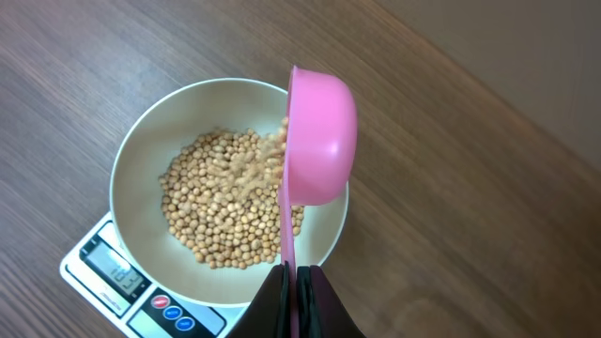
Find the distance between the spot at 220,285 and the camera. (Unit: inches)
8.9in
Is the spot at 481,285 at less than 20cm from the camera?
nope
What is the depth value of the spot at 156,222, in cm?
24.4cm
